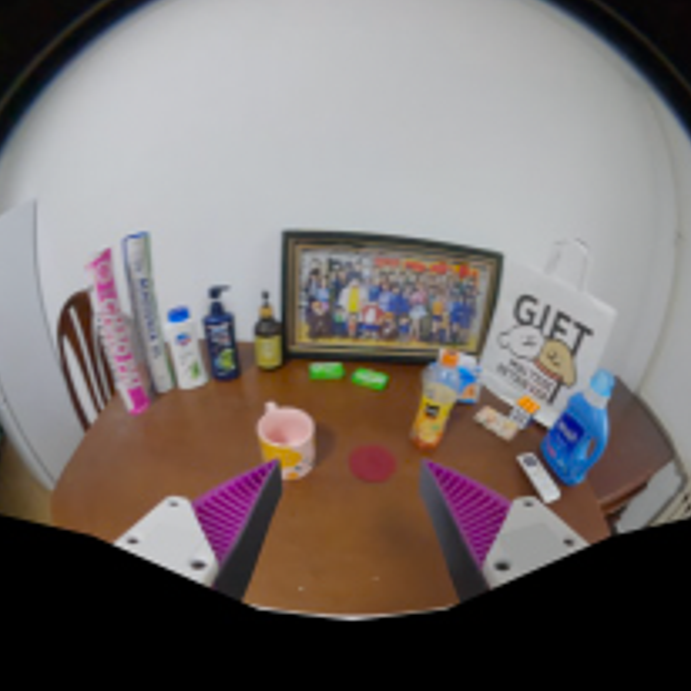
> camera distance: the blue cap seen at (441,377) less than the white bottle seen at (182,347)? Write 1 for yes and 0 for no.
1
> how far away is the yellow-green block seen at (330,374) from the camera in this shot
I'd estimate 75.9 cm.
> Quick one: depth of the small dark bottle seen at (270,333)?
It's roughly 71.8 cm from the lens.
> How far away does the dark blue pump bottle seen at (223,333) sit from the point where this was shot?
Close to 65.4 cm.
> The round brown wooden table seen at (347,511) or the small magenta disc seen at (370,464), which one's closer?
Looks like the round brown wooden table.
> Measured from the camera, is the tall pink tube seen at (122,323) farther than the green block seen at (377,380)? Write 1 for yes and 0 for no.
0
